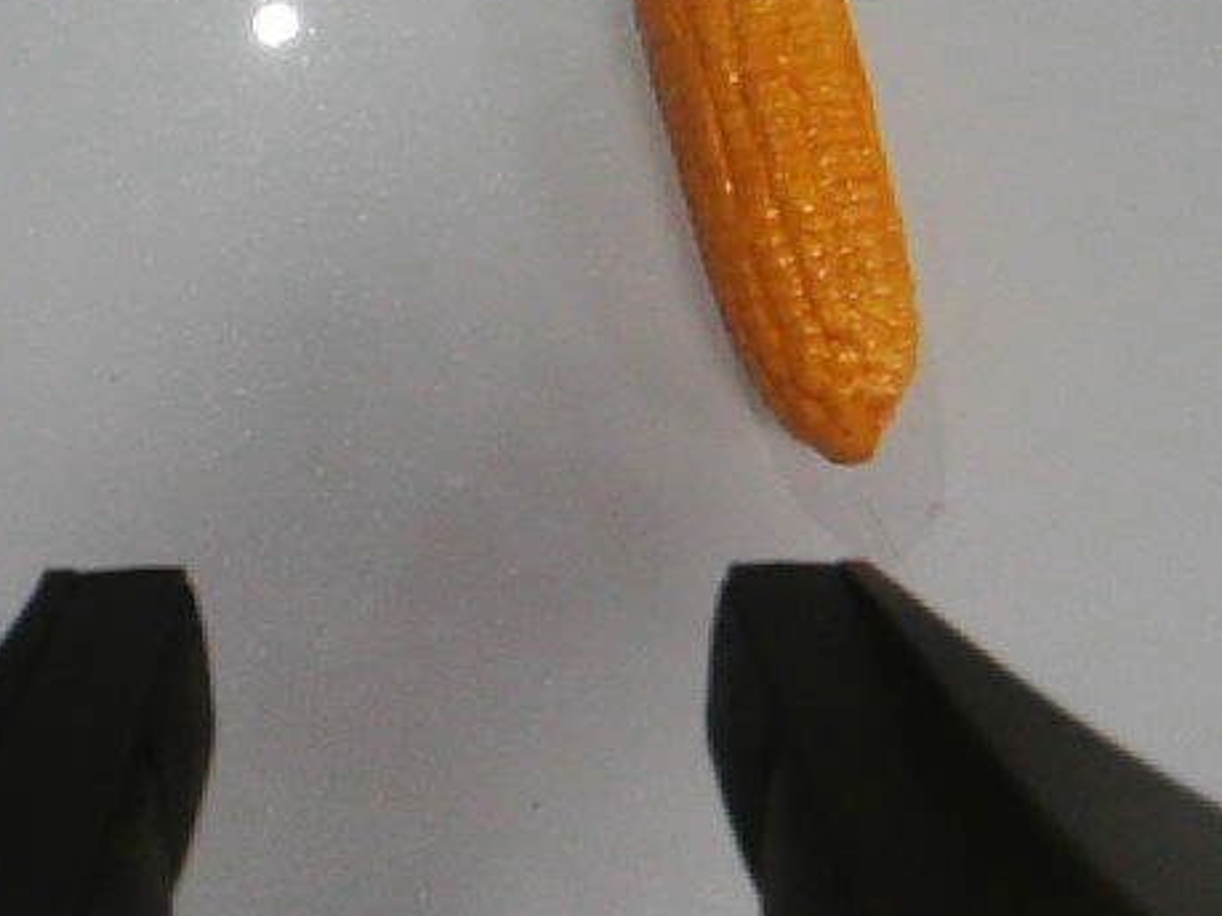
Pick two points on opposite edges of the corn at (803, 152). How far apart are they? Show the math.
Physical span ≈ 4.0 cm
Opposite edges: (683, 184), (876, 133)
Span in the image = sqrt((876 - 683)^2 + (184 - 133)^2) = 200 px
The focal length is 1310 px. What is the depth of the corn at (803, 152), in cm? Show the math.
Depth = focal length * physical span / span in the image = 1310 * 4.0 / 200 = 26.2 cm
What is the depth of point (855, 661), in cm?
9.6
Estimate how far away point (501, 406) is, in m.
0.300
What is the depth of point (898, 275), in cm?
26.4
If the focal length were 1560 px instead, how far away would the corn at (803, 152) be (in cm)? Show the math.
Depth = focal length * physical span / span in the image = 1560 * 4.0 / 200 = 31.2 cm
